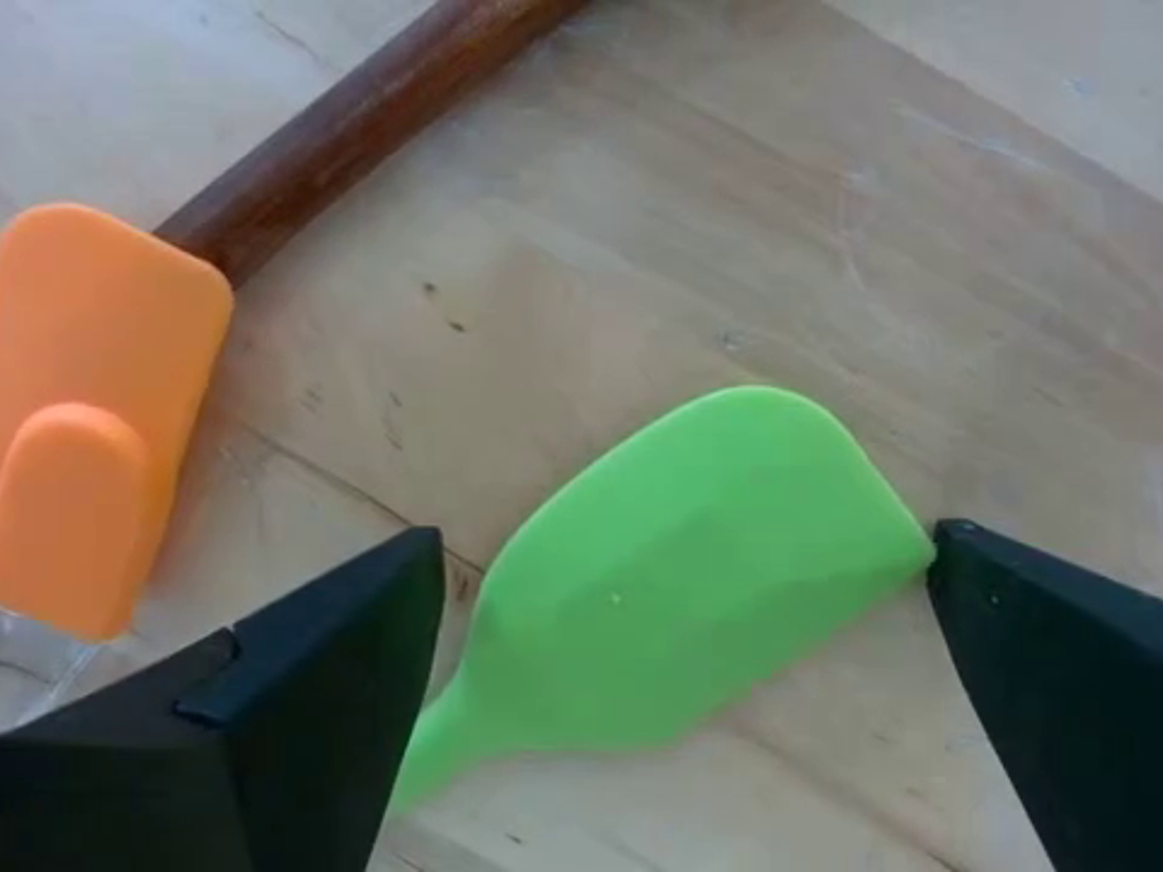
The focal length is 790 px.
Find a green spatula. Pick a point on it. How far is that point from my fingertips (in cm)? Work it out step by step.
Where the fingertips would meet: at (706, 566), depth ≈ 10.9 cm
Green spatula: at (672, 582), depth ≈ 10.0 cm
Ahead = object depth − fingertip depth = 10.0 − 10.9 = -0.9 cm
Right of the fingertips ≈ -0.5 cm
Down from the fingertips ≈ 0.0 cm
Total distance = √(ahead² + right² + down²) = √((-0.9)² + (-0.5)² + 0.0²) = 1.0 cm
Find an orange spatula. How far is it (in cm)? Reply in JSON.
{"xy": [69, 415], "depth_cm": 9.5}
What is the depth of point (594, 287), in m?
0.092
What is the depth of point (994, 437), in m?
0.092
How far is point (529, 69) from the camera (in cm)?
8.7
